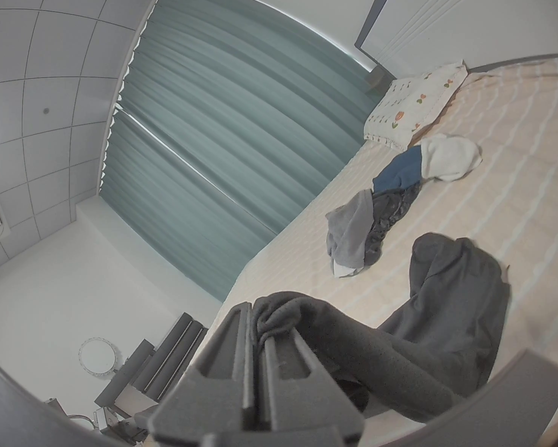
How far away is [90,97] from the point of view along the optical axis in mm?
1239

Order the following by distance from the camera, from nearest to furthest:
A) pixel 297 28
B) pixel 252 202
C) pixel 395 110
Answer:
pixel 395 110 < pixel 297 28 < pixel 252 202

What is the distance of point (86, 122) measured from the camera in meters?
1.404

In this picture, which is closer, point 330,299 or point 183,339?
point 330,299

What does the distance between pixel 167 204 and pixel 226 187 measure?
887 millimetres

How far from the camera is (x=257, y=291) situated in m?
1.088

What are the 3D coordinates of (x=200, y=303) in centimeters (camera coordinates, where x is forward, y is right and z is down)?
(267.0, -112.5, 121.1)

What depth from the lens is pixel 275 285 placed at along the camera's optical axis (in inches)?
37.70

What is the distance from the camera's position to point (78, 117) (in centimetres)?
125.0

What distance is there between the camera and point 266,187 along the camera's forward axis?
1838mm

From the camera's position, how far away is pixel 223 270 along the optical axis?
2518mm

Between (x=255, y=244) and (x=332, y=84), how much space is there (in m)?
1.730

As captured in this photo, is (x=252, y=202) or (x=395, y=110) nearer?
(x=395, y=110)

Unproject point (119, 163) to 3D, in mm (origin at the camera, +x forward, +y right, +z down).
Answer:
(2032, -2159, -787)

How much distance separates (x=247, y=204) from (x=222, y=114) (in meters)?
0.914

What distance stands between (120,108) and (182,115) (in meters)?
1.014

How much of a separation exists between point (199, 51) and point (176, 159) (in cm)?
113.6

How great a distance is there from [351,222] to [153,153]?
2262mm

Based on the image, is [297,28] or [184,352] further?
[184,352]

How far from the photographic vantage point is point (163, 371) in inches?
68.86

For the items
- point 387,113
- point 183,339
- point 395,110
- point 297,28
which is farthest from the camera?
point 183,339

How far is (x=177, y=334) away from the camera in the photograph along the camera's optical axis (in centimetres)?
219.3

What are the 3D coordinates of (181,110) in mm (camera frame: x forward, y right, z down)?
(1581, -945, -1115)
